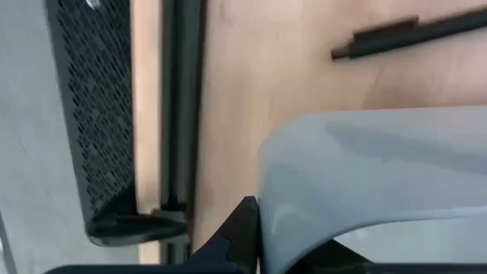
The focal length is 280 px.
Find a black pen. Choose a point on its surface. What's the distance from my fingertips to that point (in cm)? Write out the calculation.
Where the fingertips would meet: at (257, 209), depth ≈ 11.0 cm
Black pen: at (401, 34), depth ≈ 13.7 cm
Ahead = object depth - fingertip depth = 13.7 - 11.0 = 2.7 cm
Right of the fingertips ≈ 7.3 cm
Down from the fingertips ≈ -8.0 cm
Total distance = √(ahead² + right² + down²) = √(2.7² + 7.3² + (-8.0)²) = 11.2 cm
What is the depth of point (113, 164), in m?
0.543
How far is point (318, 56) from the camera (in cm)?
15.1
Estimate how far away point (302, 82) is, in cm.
15.8
